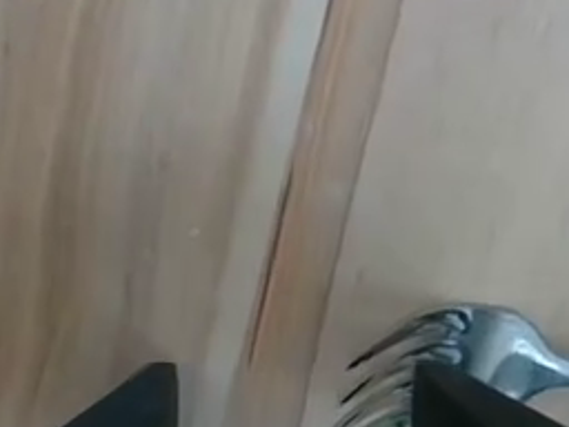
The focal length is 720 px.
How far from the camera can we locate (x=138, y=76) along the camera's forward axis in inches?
3.71

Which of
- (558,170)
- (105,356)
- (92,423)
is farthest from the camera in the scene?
(558,170)

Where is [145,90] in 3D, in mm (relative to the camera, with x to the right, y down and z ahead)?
(-18, -16, 95)

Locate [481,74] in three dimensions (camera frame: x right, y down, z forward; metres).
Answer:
(0.030, -0.021, 0.115)

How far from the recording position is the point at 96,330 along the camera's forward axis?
97 mm

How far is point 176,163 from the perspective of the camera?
9.7 centimetres

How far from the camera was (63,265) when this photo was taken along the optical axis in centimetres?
9.4

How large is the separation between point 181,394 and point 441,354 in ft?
0.148

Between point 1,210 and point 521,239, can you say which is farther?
point 521,239

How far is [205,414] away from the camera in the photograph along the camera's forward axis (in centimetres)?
10.5

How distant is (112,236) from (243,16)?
0.111 ft

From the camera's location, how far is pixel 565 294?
0.426 feet

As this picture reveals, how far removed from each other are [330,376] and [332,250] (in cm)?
2.1

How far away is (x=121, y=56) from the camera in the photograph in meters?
0.093

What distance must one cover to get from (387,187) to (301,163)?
16 mm

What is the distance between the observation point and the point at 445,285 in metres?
0.120

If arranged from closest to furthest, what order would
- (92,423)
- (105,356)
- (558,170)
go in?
(92,423) < (105,356) < (558,170)

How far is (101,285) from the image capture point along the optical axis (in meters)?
0.096

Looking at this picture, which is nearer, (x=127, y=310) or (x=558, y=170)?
(x=127, y=310)

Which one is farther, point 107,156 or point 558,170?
point 558,170

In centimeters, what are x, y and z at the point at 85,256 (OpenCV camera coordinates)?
(-2.7, 0.6, 9.5)

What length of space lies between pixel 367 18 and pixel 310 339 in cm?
4.8

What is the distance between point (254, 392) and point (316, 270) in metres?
0.021
